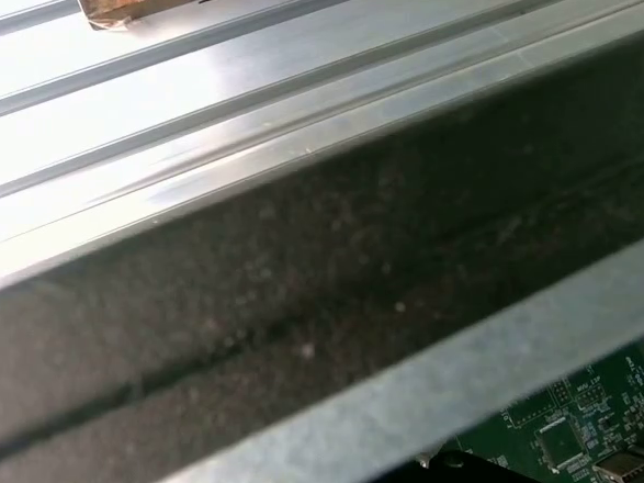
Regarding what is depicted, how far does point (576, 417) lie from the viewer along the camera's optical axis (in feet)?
0.591

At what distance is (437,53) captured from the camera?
22.0cm

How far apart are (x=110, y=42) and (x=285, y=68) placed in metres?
0.084

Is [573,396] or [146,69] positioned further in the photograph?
[146,69]

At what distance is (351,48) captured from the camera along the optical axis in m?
0.215

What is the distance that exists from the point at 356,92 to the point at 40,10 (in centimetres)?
15.6

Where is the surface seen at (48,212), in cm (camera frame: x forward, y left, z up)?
(19.0, 12.2, 1.3)

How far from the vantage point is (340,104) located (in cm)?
21.0

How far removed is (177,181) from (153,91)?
0.149 ft

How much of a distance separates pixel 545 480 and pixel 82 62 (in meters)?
0.274

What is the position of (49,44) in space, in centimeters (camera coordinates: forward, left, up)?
(20.2, 12.8, 9.3)

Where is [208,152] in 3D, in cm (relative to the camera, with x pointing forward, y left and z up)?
(20.1, 5.3, 4.2)

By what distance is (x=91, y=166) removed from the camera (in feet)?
0.641

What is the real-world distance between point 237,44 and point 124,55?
0.054 m

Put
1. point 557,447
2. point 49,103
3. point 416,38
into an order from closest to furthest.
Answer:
point 557,447 → point 49,103 → point 416,38

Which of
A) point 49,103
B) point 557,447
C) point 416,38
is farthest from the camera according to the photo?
point 416,38

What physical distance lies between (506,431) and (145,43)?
0.237 m

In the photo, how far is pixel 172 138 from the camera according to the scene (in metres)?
0.201

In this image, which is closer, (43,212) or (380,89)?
(43,212)

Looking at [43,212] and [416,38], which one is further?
[416,38]

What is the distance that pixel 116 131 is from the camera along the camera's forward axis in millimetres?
199

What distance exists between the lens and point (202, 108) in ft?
0.670

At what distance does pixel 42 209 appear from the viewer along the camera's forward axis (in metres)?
0.190
